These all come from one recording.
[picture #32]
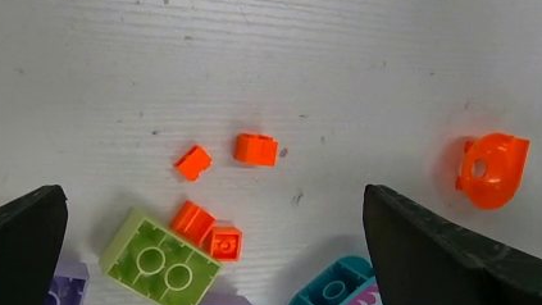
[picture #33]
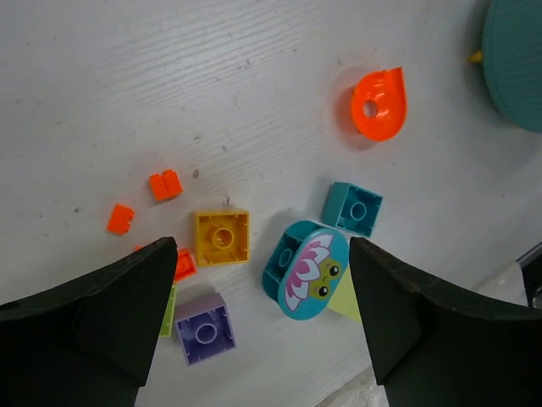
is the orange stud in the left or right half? Left
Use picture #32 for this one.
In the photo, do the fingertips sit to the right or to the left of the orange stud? Left
